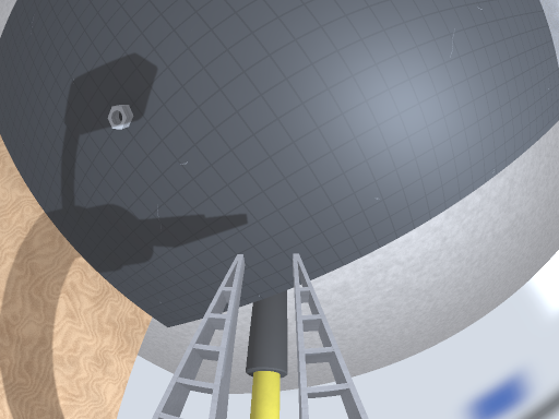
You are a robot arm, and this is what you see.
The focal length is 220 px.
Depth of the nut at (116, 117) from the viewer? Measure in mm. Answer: roughly 139 mm
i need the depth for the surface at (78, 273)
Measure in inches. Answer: roughly 11.4 in
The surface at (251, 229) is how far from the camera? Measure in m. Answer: roughly 0.199 m
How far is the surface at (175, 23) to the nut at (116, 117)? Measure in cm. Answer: roughly 9.1 cm
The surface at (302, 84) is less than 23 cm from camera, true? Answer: yep
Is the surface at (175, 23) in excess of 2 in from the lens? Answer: yep
